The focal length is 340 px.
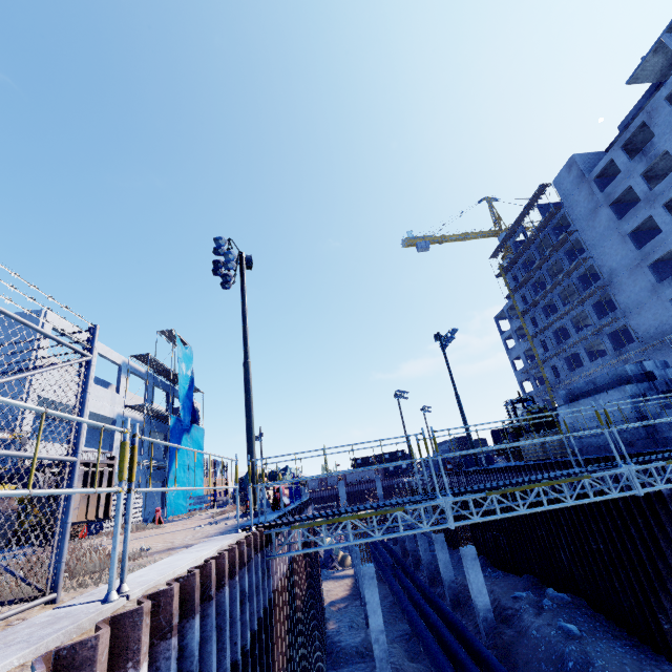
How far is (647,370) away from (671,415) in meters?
2.53

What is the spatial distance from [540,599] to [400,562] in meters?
13.7

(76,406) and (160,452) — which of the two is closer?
(76,406)

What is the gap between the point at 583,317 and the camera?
46375 mm

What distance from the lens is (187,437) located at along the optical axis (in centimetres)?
3120

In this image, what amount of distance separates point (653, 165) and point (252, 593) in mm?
47565

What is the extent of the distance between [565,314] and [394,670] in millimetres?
44233

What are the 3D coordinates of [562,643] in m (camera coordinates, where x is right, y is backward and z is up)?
(8.56, -12.71, -11.62)

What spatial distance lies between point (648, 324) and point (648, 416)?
31.8m

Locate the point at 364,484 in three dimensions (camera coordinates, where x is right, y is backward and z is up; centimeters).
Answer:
(581, -6756, -2988)

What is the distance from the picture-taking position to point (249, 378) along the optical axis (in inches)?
543

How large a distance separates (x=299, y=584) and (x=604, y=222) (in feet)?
152

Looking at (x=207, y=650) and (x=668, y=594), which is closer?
(x=207, y=650)

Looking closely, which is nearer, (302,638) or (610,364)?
(302,638)

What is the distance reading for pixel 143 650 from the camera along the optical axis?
2.33 m

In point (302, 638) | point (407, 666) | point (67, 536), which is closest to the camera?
point (67, 536)

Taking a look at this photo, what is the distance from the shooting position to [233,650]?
4.20m

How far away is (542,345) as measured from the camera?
50.9 meters

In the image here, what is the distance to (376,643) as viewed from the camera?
14812mm

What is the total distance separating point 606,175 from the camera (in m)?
39.0

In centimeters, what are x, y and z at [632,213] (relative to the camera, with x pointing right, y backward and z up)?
(3043, -3447, 1255)

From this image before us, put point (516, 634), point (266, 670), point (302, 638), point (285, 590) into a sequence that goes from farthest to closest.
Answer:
point (516, 634)
point (302, 638)
point (285, 590)
point (266, 670)

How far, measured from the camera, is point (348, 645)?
17.4 m
